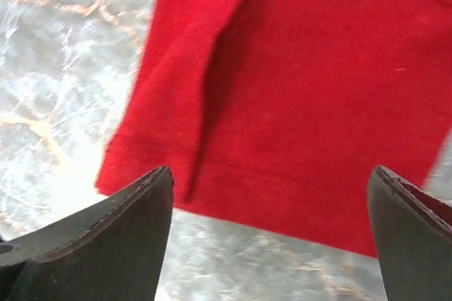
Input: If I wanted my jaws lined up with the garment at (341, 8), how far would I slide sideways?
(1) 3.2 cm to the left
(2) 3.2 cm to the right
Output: 2
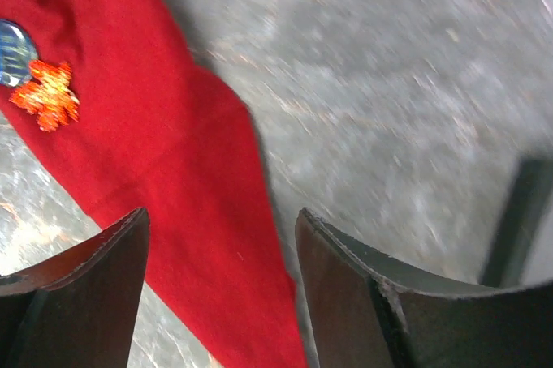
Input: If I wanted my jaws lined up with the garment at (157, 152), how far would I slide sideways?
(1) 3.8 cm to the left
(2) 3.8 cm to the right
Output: 1
